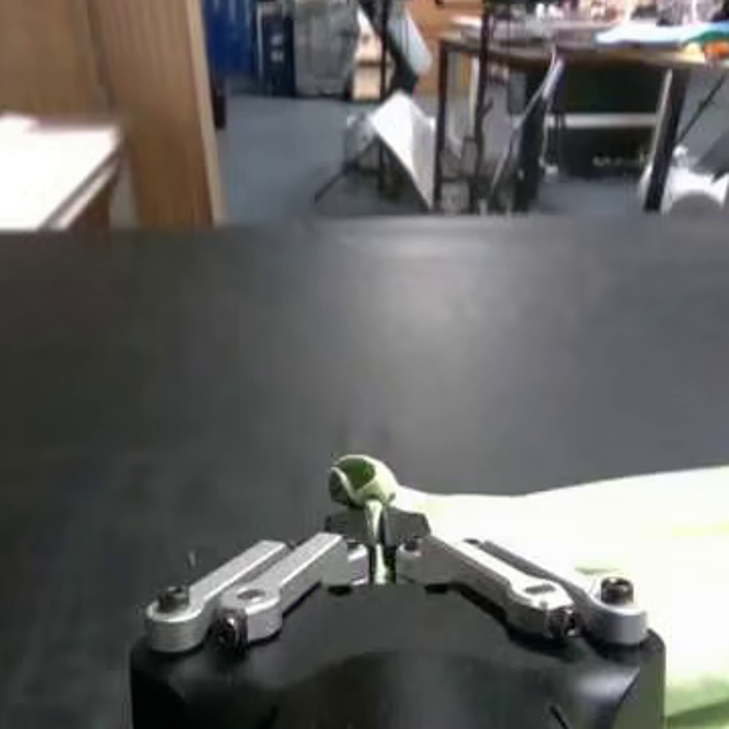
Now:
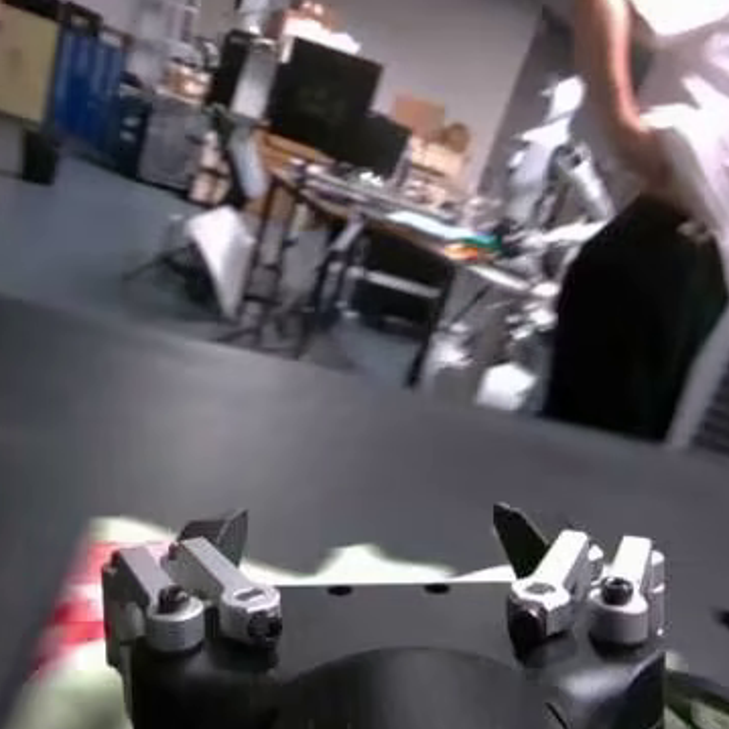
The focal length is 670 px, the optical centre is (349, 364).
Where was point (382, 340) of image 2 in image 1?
[595, 186]
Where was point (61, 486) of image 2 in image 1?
[508, 396]
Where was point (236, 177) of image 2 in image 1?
[400, 58]
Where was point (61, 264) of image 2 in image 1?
[261, 199]
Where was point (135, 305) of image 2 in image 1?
[339, 219]
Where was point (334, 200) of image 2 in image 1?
[522, 44]
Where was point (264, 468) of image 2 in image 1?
[692, 333]
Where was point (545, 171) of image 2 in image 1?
out of view
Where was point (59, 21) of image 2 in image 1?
out of view
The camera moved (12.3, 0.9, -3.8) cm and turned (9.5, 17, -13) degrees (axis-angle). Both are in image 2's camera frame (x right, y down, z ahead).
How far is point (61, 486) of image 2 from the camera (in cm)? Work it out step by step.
Same point in image 1: (508, 396)
Lens distortion: small
Without the rotation = (508, 396) rotated by (-9.5, -17, 13) degrees = (285, 520)
Disparity in x = 285 - 61 = 224 px
Pixels from centre = 285 - 349 = -64 px
Depth = (focal length * move right - pixels from centre * move ahead) / disparity = (670 * 12.3 - (-64) * (-3.8)) / 224 = (8241 - 243.2) / 224 = 7997.8 / 224 = 35.7 cm
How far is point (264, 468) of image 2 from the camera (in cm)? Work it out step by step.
Same point in image 1: (692, 333)
Lens distortion: small
Without the rotation = (692, 333) rotated by (-9.5, -17, 13) degrees = (459, 492)
Disparity in x = 459 - 264 = 195 px
Pixels from centre = 459 - 349 = 110 px
Depth = (focal length * move right - pixels from centre * move ahead) / disparity = (670 * 12.3 - 110 * (-3.8)) / 195 = (8241 - (-418)) / 195 = 8659 / 195 = 44.4 cm
